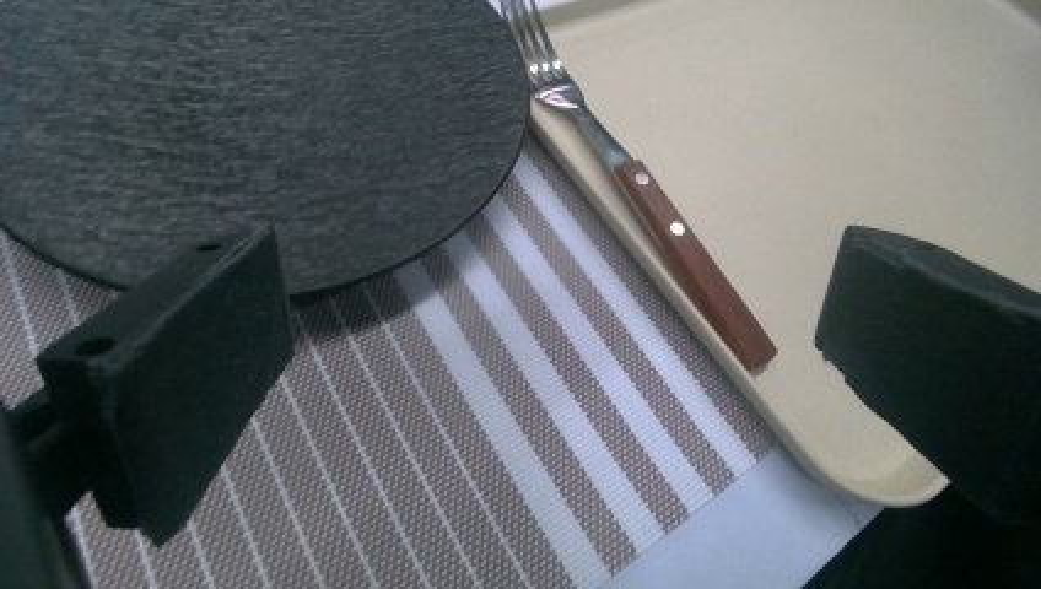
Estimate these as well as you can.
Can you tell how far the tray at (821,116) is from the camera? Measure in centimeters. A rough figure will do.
About 28 cm

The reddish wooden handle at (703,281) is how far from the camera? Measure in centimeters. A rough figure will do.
About 21 cm

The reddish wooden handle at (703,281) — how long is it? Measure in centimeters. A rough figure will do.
About 10 cm

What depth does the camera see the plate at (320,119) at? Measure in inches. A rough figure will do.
About 9 in

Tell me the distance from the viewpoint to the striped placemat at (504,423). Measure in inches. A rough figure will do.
About 7 in

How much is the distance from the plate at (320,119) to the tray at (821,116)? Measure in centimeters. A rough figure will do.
About 25 cm

